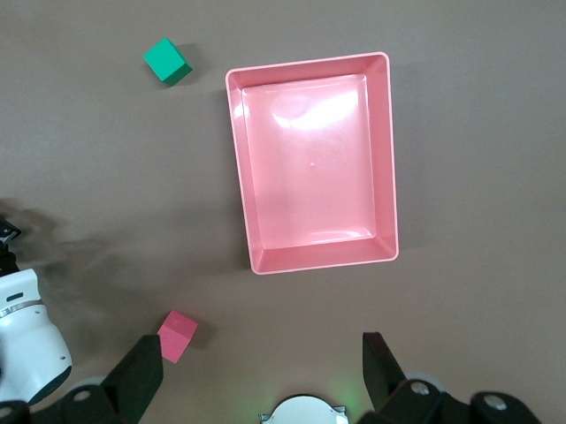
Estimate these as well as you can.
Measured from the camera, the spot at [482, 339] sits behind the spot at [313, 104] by 0.101 m.
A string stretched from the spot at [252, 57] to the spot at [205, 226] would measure 0.313 m.
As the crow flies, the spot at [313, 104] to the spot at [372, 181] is 0.174 m.
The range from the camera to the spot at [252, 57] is 0.582 m.
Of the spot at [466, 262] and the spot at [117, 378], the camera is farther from the spot at [466, 262].
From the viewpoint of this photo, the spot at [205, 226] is 0.648 m away.
